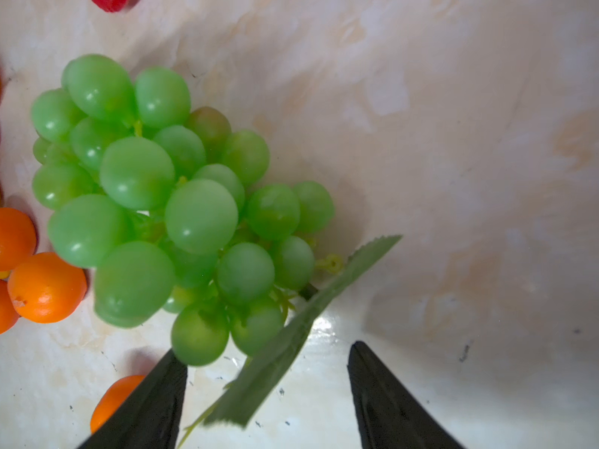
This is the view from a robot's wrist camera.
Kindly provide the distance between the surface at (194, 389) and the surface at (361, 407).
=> 10.5 cm
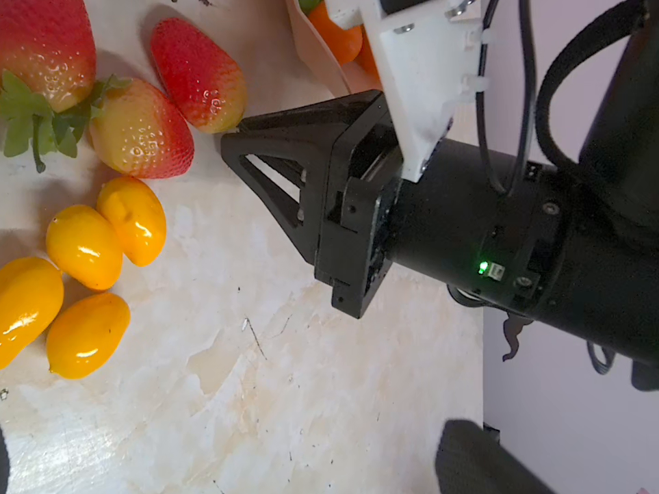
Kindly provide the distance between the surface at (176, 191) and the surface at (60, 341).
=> 9.3 cm
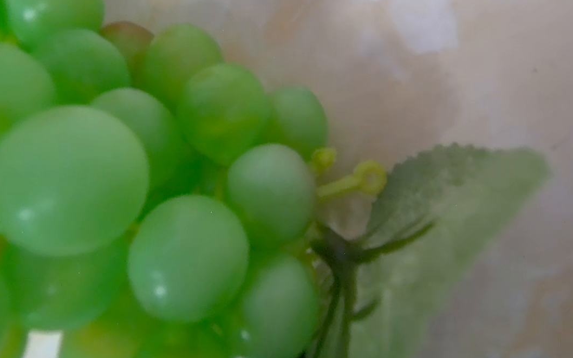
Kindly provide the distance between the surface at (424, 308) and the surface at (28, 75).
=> 9.6 cm
